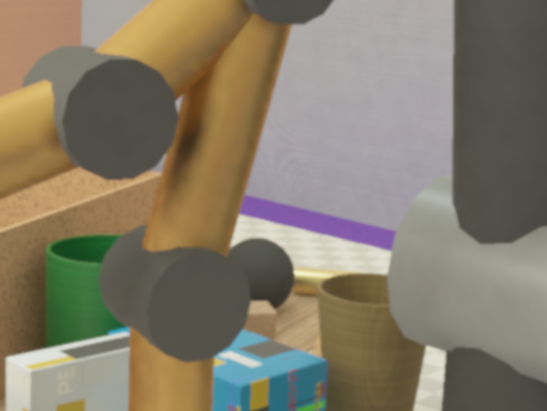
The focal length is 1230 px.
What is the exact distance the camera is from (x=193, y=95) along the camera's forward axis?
1.927 ft

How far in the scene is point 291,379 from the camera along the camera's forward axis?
74.4cm

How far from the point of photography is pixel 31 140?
538mm

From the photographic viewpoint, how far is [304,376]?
2.468 ft

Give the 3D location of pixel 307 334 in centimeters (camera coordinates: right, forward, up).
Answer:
(2.8, 102.9, -10.8)

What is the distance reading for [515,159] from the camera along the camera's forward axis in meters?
0.630

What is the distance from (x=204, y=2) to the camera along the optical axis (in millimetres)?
567

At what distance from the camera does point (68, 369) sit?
726 mm

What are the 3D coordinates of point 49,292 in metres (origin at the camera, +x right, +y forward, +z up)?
(-0.156, 0.863, -0.060)

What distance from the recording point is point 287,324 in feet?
3.455

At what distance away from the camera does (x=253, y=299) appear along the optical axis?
1047mm

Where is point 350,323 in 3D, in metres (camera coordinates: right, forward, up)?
(0.049, 0.774, -0.074)
